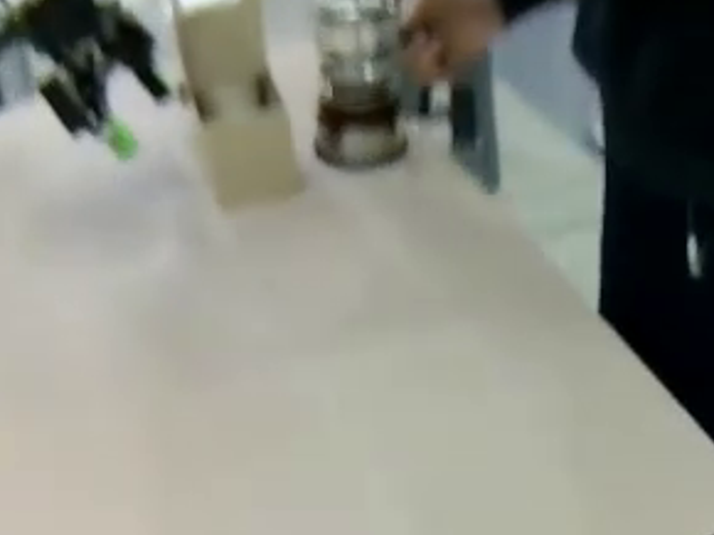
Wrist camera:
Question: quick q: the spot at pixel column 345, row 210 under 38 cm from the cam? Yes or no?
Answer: no

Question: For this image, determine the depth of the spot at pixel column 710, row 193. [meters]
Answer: Seen from the camera, the spot at pixel column 710, row 193 lies at a depth of 0.670 m.

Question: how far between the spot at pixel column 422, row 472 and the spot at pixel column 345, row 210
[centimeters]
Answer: Taking depth into account, the spot at pixel column 422, row 472 and the spot at pixel column 345, row 210 are 34.3 cm apart.

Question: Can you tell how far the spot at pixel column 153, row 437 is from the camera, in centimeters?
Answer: The camera sees the spot at pixel column 153, row 437 at a depth of 62.6 cm.

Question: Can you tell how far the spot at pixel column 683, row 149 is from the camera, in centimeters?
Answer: From the lens, the spot at pixel column 683, row 149 is about 67.9 cm away.

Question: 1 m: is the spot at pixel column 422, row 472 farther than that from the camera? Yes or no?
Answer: no

